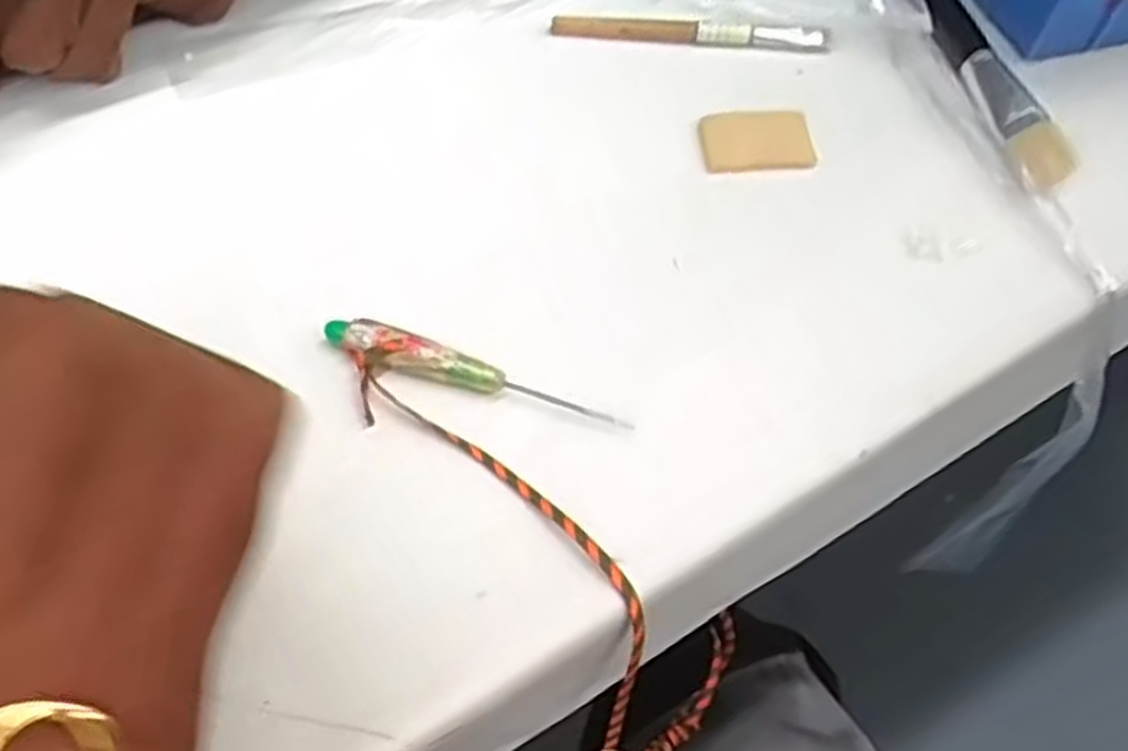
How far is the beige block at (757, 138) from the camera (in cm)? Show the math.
Edge pixels: (698, 143), (811, 137)
True size: about 4.9 cm
Size in the image = sqrt((811 - 698)^2 + (143 - 137)^2) = 113 px
Focal length: about 980 px
Depth = focal length * true size / size in the image = 980 * 4.9 / 113 = 42.5 cm
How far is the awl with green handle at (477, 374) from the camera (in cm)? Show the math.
Edge pixels: (324, 326), (630, 428)
True size: about 11.8 cm
Size in the image = sqrt((630 - 324)^2 + (428 - 326)^2) = 323 px
Depth = focal length * true size / size in the image = 980 * 11.8 / 323 = 35.8 cm
